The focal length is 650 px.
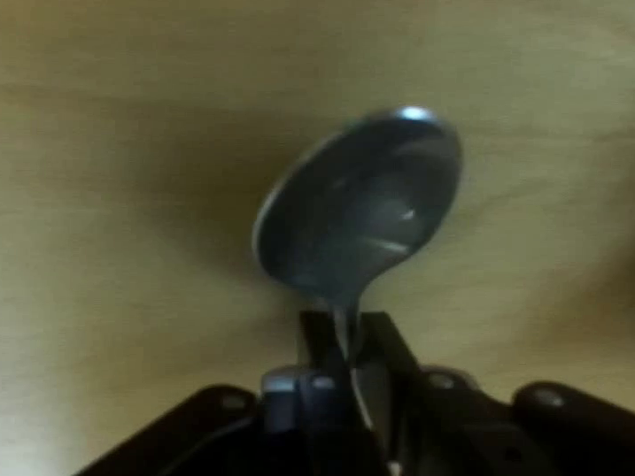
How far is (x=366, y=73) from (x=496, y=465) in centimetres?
7.0

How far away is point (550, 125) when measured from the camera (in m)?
0.15

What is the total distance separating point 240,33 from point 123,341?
8.6cm

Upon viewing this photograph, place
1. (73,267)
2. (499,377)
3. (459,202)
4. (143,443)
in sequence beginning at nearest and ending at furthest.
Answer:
(143,443) → (73,267) → (459,202) → (499,377)

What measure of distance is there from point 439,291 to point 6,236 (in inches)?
4.37

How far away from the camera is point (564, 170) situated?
15.9 centimetres

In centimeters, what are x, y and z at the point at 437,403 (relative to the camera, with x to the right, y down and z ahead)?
(2.2, 3.0, 12.1)

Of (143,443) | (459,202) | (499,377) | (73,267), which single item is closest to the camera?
(143,443)

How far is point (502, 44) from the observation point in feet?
0.42

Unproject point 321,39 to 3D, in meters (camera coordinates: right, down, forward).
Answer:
(0.000, -0.034, 0.115)

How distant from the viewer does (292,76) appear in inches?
4.65

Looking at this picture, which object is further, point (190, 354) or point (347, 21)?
point (190, 354)

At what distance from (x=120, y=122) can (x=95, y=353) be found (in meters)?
0.07

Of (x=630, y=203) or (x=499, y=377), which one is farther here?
(x=499, y=377)

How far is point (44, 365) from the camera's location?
156 millimetres

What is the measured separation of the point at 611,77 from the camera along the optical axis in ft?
0.47

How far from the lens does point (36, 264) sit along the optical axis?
0.428ft

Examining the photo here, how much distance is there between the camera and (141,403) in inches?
7.13

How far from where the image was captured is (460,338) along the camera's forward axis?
20.1 centimetres

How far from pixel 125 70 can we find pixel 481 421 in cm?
8.3

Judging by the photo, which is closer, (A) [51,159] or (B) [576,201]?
(A) [51,159]

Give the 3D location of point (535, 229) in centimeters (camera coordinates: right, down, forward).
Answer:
(5.4, -0.2, 17.2)

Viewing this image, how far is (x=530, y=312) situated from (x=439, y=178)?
7.8cm
